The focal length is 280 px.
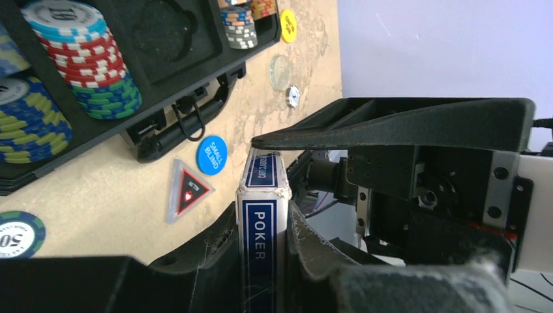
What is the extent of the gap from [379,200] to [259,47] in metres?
0.227

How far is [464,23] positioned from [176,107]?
1.986 ft

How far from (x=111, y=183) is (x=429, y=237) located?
0.846ft

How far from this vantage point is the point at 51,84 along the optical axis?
0.533 ft

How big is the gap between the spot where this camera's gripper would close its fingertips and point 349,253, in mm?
74

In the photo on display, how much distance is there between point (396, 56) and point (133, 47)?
0.609 m

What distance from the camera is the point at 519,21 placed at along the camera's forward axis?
525mm

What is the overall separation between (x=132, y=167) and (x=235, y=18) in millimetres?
176

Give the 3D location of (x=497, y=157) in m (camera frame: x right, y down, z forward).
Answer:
(0.107, -0.001, 0.137)

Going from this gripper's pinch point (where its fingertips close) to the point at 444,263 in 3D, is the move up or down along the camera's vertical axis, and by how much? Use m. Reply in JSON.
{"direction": "down", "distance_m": 0.034}

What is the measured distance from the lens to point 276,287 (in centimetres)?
10.4

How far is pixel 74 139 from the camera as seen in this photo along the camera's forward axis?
17.3 centimetres

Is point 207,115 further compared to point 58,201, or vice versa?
point 207,115

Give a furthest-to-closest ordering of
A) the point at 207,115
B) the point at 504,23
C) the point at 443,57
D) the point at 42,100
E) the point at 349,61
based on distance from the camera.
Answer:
the point at 349,61 → the point at 443,57 → the point at 504,23 → the point at 207,115 → the point at 42,100

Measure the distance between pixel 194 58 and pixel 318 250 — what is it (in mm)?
237

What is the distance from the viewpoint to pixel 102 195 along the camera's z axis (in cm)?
24.7

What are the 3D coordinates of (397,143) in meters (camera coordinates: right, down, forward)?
(0.056, -0.007, 0.135)

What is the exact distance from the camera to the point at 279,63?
0.460m

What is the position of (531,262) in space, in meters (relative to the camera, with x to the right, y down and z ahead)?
(0.126, 0.052, 0.139)

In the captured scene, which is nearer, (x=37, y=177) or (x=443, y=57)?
(x=37, y=177)

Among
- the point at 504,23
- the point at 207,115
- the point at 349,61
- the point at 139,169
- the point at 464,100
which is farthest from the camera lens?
the point at 349,61

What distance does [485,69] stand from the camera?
585 mm

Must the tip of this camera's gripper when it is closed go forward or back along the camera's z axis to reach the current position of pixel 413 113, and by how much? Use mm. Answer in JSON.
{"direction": "back", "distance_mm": 18}

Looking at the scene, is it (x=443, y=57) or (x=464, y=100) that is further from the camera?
(x=443, y=57)

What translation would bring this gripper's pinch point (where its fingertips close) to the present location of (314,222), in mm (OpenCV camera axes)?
(85, 120, 492)

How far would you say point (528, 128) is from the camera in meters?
0.115

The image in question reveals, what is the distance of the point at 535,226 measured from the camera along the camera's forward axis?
134mm
